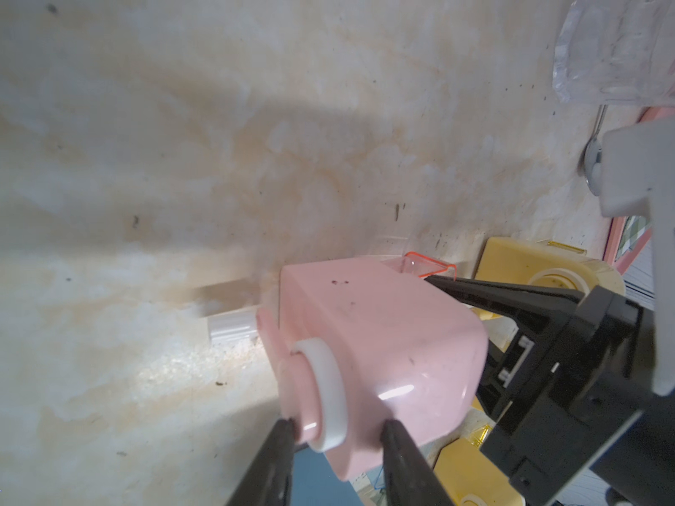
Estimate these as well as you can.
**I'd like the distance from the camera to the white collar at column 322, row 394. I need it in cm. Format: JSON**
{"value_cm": 8.4}

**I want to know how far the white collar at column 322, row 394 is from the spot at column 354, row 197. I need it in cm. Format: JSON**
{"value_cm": 9.6}

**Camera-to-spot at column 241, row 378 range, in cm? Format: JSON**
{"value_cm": 14.5}

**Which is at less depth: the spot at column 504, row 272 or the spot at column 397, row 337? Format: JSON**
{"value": "spot at column 397, row 337"}

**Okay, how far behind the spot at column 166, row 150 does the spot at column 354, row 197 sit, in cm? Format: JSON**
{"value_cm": 5.4}

